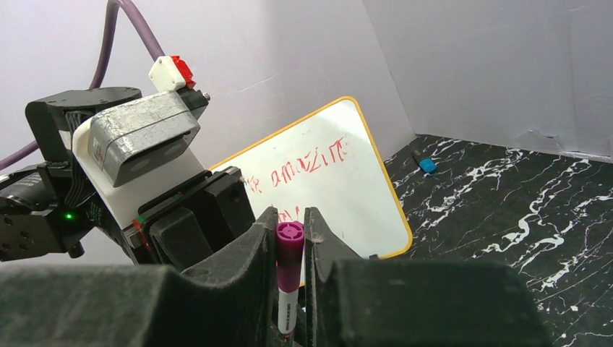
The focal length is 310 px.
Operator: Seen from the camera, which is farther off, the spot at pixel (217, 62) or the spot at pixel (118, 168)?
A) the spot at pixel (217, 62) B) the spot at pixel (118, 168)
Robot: A
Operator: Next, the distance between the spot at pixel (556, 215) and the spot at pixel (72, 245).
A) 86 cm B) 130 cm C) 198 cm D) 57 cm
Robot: D
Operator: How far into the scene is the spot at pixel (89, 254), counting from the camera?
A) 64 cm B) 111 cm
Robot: A
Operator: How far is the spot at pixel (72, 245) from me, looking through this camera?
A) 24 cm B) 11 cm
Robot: A
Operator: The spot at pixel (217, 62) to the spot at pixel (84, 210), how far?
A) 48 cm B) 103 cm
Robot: A
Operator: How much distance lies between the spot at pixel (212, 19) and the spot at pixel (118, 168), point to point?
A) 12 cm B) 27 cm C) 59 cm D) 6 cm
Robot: C
